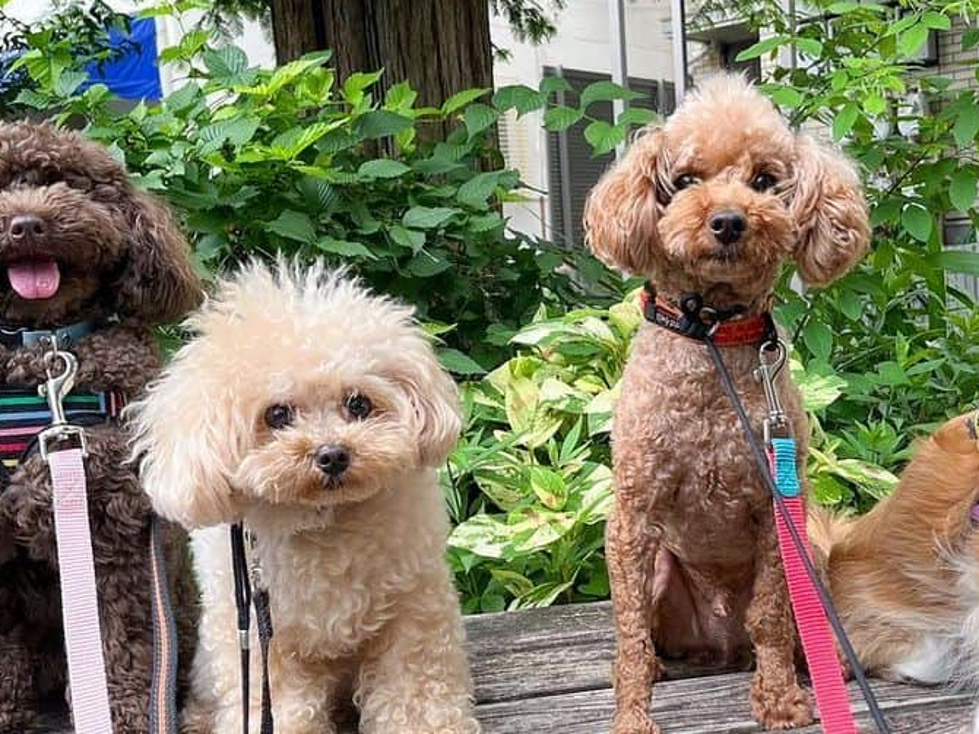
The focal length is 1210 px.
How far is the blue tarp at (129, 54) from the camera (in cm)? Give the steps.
Edges: (132, 19), (132, 100)
Physical span ≈ 21.0 cm
Span in pixels = 100 − 19 = 81 px
Distance = focal length × physical span ÷ span in pixels = 1210 × 21.0 ÷ 81 = 313.7 cm
